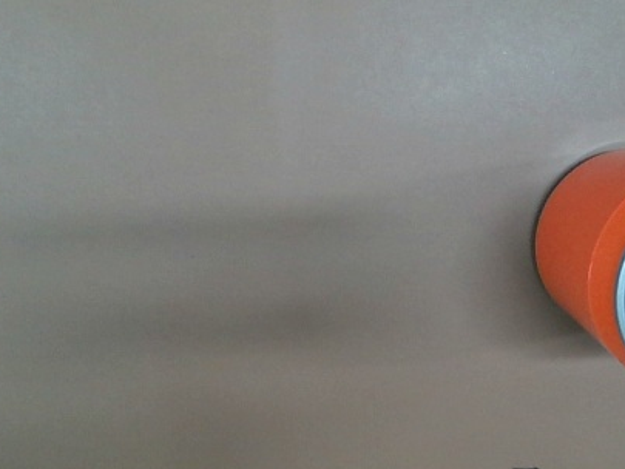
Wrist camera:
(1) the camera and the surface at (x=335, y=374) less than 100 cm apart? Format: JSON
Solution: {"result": true}
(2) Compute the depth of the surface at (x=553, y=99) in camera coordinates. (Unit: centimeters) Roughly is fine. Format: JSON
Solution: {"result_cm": 56}
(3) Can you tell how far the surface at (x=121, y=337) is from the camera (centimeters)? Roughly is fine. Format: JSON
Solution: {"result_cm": 66}
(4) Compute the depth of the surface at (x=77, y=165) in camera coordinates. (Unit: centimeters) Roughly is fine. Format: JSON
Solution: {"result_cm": 64}
